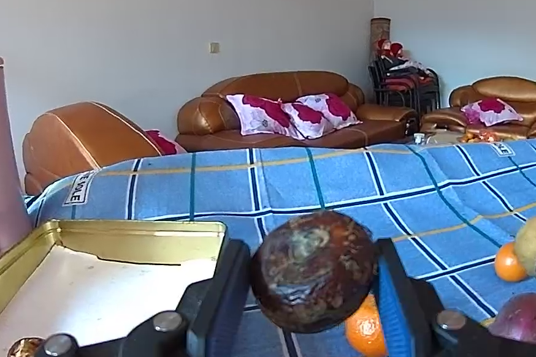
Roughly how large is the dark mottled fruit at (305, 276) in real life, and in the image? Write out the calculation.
Real span ≈ 3.9 cm
Edge pixels: (256, 298), (375, 245)
Span in pixels = √((375 - 256)² + (298 - 245)²) = 130 px
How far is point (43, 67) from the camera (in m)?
1.892
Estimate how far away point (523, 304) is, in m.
0.192
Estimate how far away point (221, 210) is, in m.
0.428
